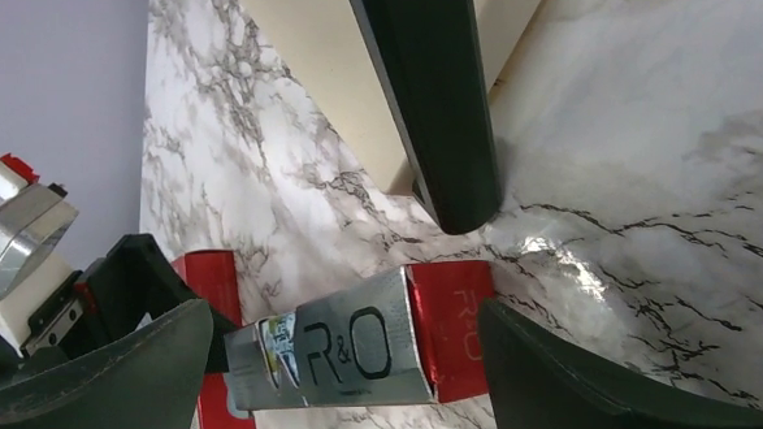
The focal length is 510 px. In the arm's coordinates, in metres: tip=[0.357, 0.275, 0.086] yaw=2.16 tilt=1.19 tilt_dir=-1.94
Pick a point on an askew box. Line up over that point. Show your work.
Askew box: pixel (389, 341)
Spot straight below the gripper: (403, 304)
Error right in the image ≈ -0.008 m
Error up in the image ≈ -0.013 m
Image right, in the arm's axes = (cos(yaw), sin(yaw)) = (cos(2.16), sin(2.16)) = (-0.556, 0.831)
Image up, in the arm's axes = (-sin(yaw), cos(yaw)) = (-0.831, -0.556)
Move = error right · image right + error up · image up = -0.008 · (-0.556, 0.831) + (-0.013) · (-0.831, -0.556) = (0.015, 0.001) m
Target = tip + move = (0.357, 0.275) + (0.015, 0.001) = (0.372, 0.276) m
Length of the move = √(0.015² + 0.001²) = 0.015 m
Lined up already (within 0.02 m)? 0.015 < 0.02, so yes
